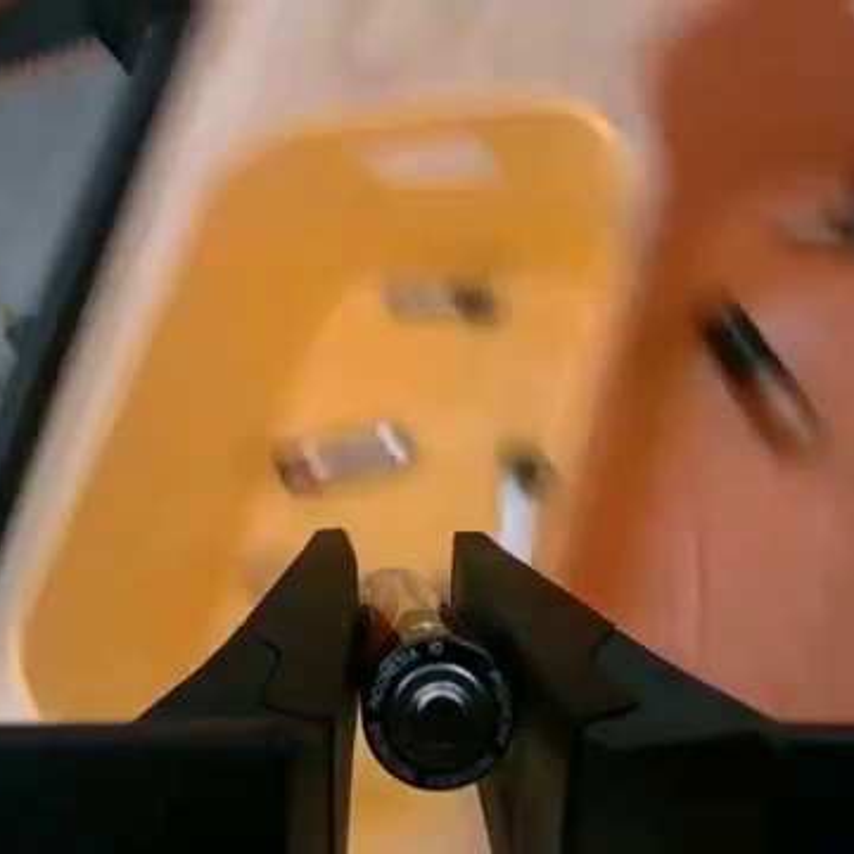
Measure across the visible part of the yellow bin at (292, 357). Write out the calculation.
Real size ≈ 12.3 cm
Opposite edges: (151, 341), (494, 492)
Size in the image = √((494 − 151)² + (492 − 341)²) = 375 px
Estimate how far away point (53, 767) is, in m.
0.035
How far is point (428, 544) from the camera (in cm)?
25.3
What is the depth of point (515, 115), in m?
0.216
